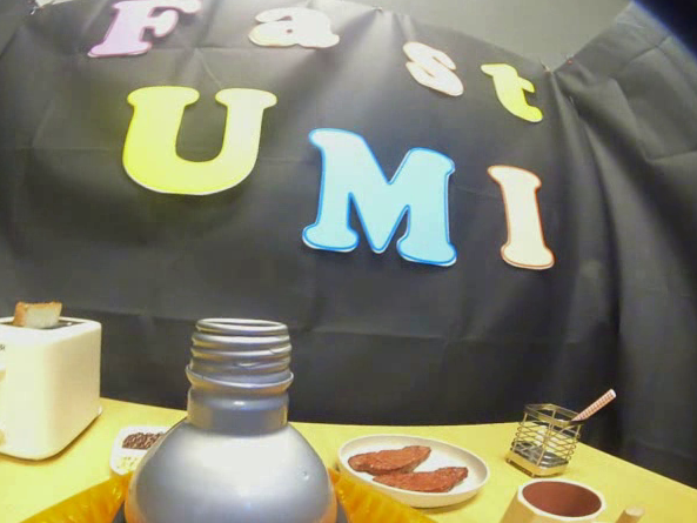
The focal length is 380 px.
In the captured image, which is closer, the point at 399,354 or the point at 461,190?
the point at 399,354

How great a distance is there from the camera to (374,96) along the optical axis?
88.2cm

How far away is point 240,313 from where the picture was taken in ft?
2.23

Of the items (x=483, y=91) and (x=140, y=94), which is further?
(x=483, y=91)

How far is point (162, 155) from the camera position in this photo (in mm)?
688

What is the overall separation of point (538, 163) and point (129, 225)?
1110 millimetres

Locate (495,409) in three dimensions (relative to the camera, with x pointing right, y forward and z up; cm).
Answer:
(38.3, 83.1, -37.9)

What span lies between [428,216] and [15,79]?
3.610 ft

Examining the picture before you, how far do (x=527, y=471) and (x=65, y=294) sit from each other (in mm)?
888

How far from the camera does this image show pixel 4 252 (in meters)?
0.55

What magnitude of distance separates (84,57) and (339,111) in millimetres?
663

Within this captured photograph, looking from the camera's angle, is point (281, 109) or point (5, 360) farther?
point (281, 109)

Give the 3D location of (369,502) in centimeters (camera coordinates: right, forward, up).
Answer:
(1.3, 10.5, -8.9)

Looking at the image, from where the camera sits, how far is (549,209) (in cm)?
100.8

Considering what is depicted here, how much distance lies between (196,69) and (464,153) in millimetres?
681

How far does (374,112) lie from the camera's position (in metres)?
0.87

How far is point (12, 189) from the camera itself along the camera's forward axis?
575 millimetres

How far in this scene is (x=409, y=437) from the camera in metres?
0.52

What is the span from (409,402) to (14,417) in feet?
2.33

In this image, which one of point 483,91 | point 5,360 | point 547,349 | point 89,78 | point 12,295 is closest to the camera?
point 5,360

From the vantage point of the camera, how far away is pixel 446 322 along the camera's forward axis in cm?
81.6

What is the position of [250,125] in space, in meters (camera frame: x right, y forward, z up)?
(-0.184, 0.760, 0.339)

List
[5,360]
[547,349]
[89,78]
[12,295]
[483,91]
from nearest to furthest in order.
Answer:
[5,360], [12,295], [89,78], [547,349], [483,91]
